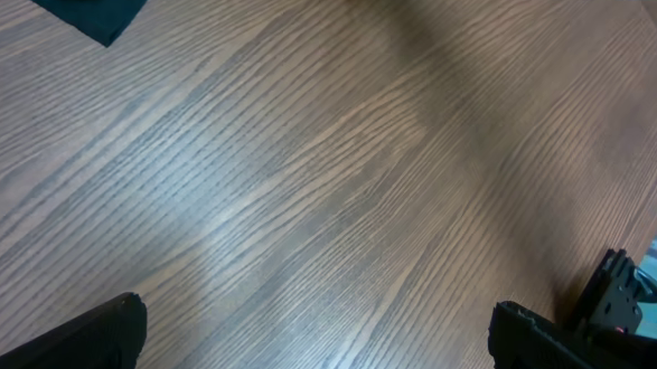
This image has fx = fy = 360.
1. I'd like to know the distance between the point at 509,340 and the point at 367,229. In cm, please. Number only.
28.1
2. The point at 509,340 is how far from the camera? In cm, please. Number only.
8.7
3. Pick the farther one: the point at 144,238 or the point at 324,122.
point at 324,122
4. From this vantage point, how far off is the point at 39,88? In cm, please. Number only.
27.5
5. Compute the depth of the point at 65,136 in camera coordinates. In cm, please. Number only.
27.7
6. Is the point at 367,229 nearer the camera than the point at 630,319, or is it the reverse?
point at 367,229
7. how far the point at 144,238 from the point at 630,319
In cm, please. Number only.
57.2
